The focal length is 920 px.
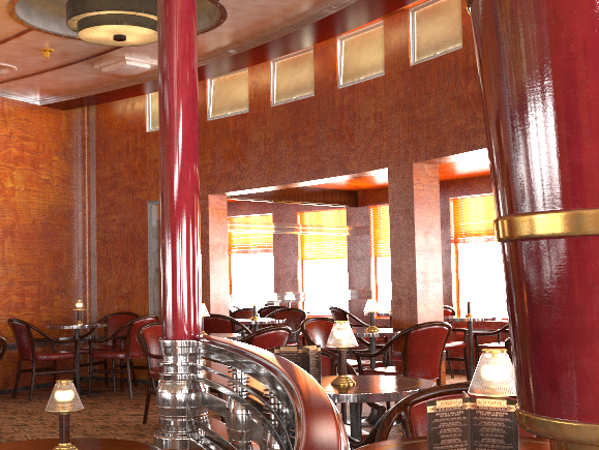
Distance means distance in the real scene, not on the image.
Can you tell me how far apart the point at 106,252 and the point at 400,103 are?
4612 mm

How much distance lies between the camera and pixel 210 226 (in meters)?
9.70

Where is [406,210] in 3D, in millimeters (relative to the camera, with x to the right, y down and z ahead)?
(866, -118, 7484)

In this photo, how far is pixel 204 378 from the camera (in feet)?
14.4

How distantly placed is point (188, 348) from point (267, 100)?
4.85 meters

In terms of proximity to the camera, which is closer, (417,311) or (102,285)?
(417,311)

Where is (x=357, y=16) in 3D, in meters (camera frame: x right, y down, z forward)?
(0.45, -1.61, 7.08)

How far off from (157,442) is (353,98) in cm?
431

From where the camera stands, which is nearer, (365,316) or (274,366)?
(274,366)

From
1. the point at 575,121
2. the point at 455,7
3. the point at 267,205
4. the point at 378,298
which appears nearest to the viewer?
the point at 575,121

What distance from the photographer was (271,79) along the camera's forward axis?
9.07 metres

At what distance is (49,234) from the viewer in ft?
33.8

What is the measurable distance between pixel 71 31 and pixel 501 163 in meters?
7.25

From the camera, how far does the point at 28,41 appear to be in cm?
775

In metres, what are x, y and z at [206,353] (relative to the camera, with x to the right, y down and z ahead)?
(-0.44, 0.61, 4.37)

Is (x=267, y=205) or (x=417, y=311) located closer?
(x=417, y=311)

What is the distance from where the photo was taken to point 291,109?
881 cm

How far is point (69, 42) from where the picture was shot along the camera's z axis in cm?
782

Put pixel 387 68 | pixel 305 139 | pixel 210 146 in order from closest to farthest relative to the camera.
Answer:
1. pixel 387 68
2. pixel 305 139
3. pixel 210 146

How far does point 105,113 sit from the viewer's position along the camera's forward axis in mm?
10796

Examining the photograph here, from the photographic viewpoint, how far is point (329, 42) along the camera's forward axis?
8.39 m

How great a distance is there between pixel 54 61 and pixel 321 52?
248 centimetres

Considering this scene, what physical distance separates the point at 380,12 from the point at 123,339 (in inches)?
180
